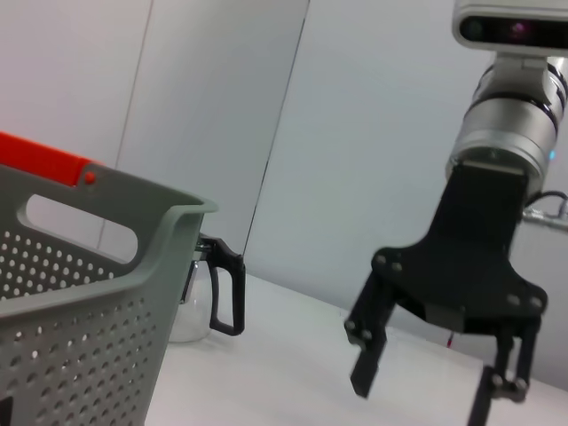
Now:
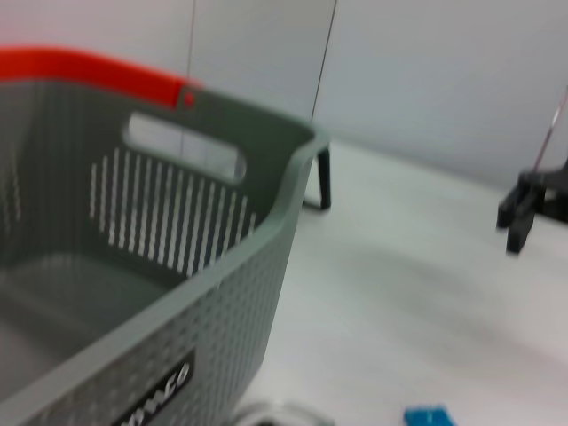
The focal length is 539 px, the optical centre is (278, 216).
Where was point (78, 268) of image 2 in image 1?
out of view
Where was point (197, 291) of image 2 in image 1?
[13, 310]
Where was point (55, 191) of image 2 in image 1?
out of view
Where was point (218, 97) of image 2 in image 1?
[119, 175]
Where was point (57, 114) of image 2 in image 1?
out of view
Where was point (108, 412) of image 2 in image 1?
out of view
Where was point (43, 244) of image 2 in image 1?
out of view
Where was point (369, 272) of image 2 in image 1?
[277, 397]
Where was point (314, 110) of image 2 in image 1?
[248, 249]
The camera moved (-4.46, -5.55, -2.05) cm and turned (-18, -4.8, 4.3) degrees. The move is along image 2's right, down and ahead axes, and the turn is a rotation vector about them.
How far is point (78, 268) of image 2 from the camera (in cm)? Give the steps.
In image 1: out of view, so can't triangulate
Depth ≈ 47.8 cm
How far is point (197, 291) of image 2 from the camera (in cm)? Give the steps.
In image 1: (13, 310)
Lens distortion: small
Corrected for the turn = (13, 310) rotated by (18, 4.8, -4.3) degrees = (71, 156)
Shift in y = 156 − 291 = -135 px
Pixels from centre = 156 − 216 = -60 px
Depth = (focal length × move down − pixels from centre × move ahead) / shift = (539 × (-5.55) − (-60) × (-2.05)) / (-135) = (-2991.45 − 123) / (-135) = -3114.45 / (-135) = 23.1 cm
